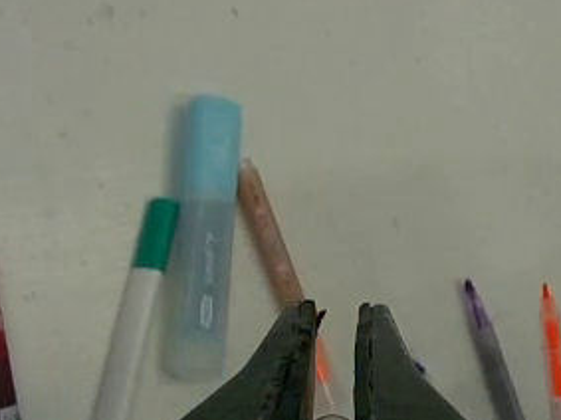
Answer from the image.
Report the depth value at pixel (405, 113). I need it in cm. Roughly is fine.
Approximately 40 cm

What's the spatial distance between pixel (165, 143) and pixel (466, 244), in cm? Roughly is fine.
Approximately 17 cm

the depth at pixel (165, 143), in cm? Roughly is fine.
Approximately 34 cm

